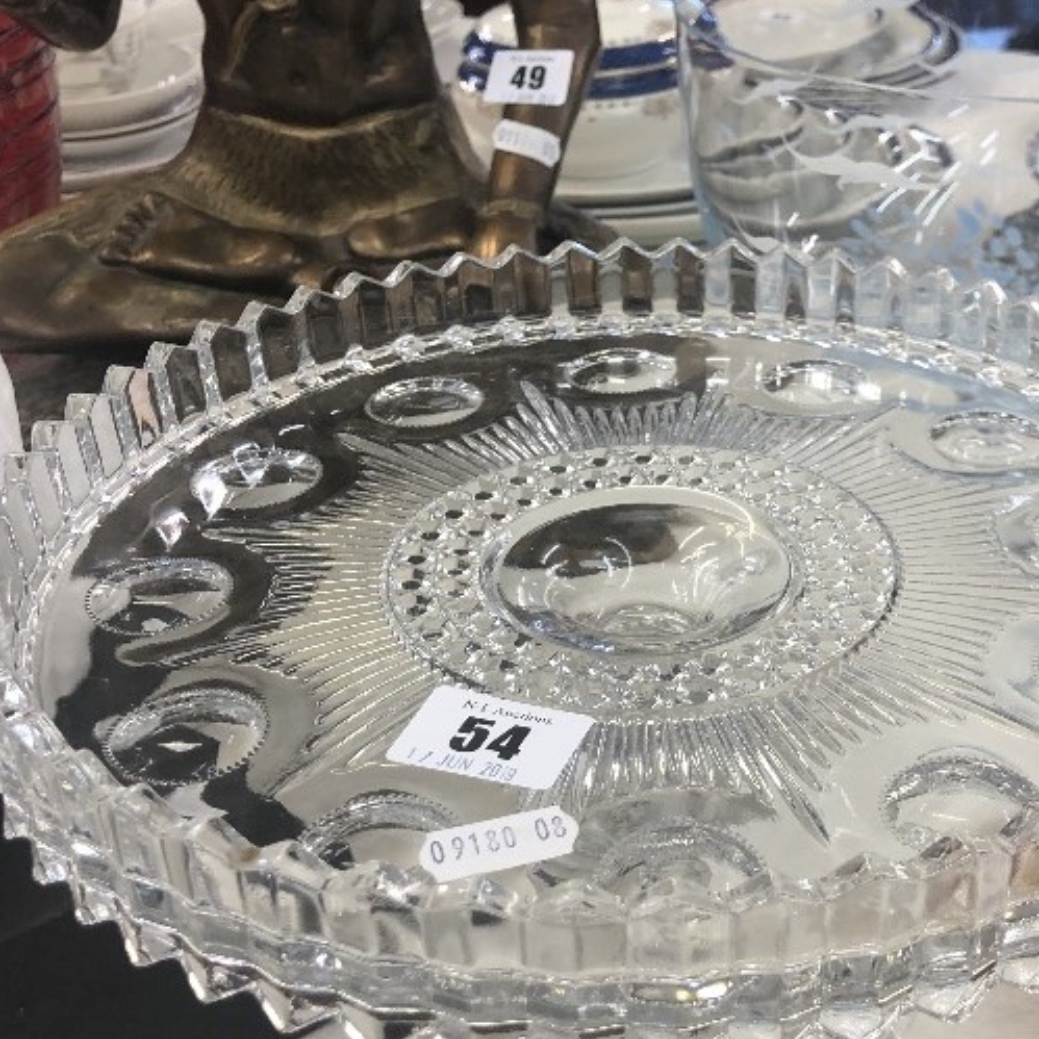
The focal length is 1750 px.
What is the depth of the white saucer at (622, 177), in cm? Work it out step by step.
Endpoints: (559, 176), (692, 190)
Real size ≈ 5.7 cm
Apparent size = √((692 - 559)² + (190 - 176)²) = 134 px
Depth = focal length · real size / apparent size = 1750 · 5.7 / 134 = 74.4 cm
